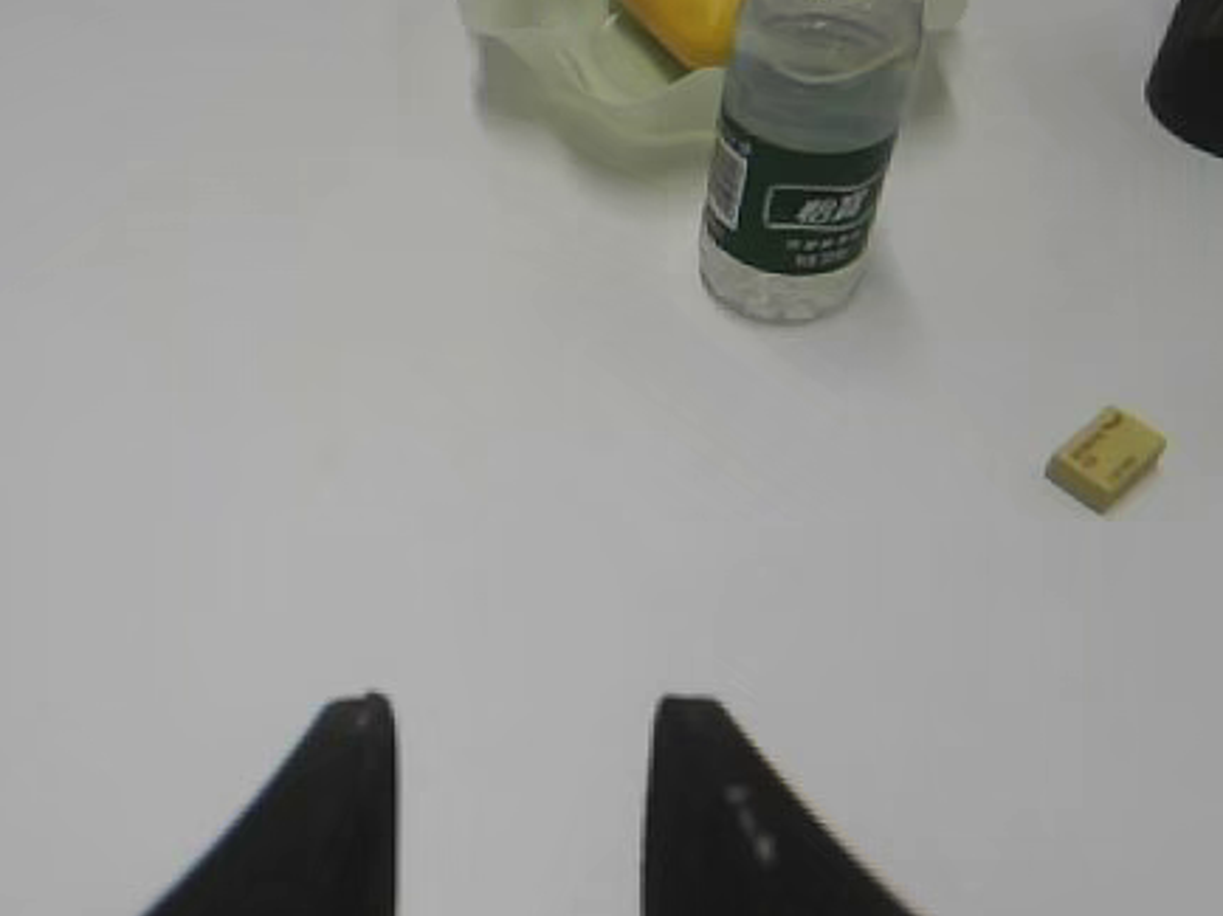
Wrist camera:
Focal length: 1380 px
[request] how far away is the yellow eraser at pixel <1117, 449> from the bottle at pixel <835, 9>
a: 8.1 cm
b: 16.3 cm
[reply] b
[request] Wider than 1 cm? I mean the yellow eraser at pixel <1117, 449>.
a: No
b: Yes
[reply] b
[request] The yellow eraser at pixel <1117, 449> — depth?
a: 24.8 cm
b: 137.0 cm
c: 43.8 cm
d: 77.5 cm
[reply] c
